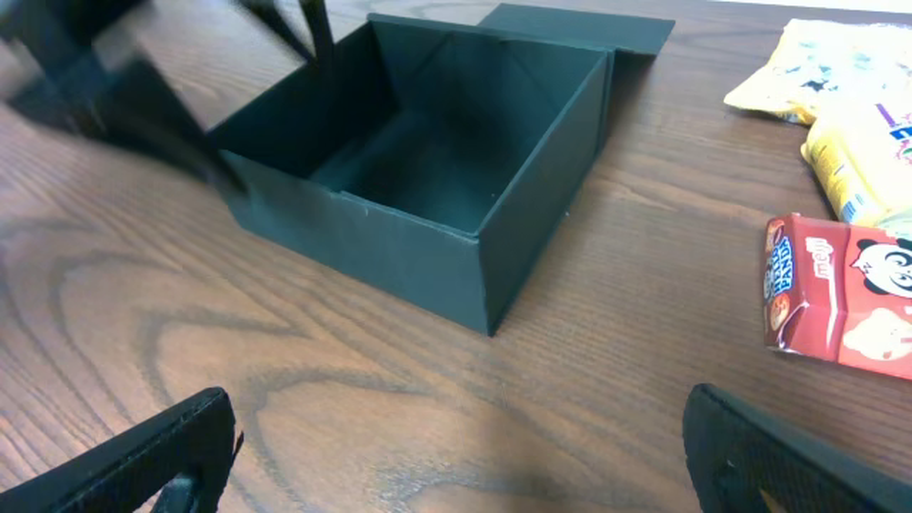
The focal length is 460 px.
Distance from the end of the fingers to the red carton at x=837, y=272, please. Report lengths in millimetres.
205 millimeters
Is the yellow snack bag at x=837, y=61 to your left, gripper-wise?
no
Homework: in the wrist camera image, how far above or below the gripper axis is the yellow snack bag at x=837, y=61? Report lengths in millimetres.
60 millimeters up
